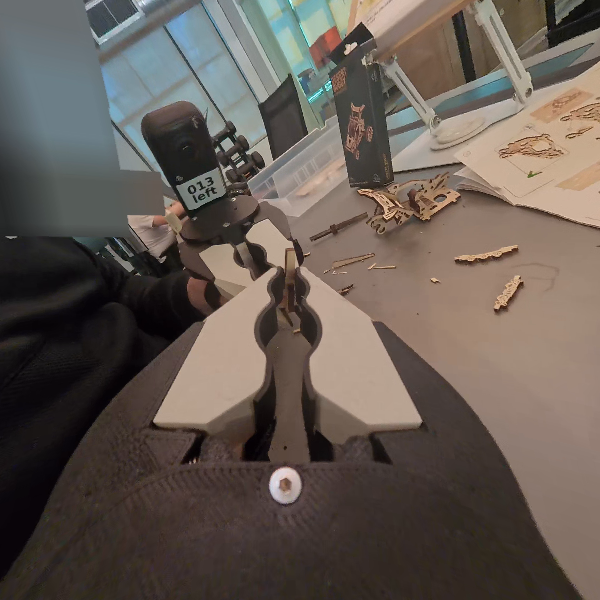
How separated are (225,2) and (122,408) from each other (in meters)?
6.05

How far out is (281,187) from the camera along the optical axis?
547 millimetres

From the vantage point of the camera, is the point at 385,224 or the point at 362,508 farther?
the point at 385,224

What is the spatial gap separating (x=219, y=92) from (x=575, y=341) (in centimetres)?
582.0

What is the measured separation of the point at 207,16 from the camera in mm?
4105

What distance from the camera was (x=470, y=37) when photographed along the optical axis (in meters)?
2.66

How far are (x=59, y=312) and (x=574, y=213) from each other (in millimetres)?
444

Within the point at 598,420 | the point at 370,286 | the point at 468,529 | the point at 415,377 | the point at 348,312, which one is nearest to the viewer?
the point at 468,529

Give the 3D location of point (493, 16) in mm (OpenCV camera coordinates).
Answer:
(210, -309, 303)

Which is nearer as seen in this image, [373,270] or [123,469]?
[123,469]

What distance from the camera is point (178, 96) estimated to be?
429.8cm

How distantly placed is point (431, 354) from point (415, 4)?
1.249ft

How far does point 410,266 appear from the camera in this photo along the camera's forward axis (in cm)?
27.0

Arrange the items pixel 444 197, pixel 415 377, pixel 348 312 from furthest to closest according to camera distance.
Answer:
pixel 444 197
pixel 348 312
pixel 415 377

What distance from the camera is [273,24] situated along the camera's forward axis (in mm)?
4302

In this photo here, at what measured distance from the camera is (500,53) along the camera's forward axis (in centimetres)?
32.1

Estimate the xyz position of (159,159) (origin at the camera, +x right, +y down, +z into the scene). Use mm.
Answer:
(-104, -105, 198)

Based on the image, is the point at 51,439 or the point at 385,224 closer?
the point at 51,439

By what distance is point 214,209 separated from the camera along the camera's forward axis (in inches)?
9.83

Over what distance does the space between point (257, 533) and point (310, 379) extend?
36 millimetres

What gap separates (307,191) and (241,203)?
36.7 cm

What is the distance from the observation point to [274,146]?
6.103ft

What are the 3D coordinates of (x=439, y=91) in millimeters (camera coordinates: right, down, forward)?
(1451, -2186, 2897)
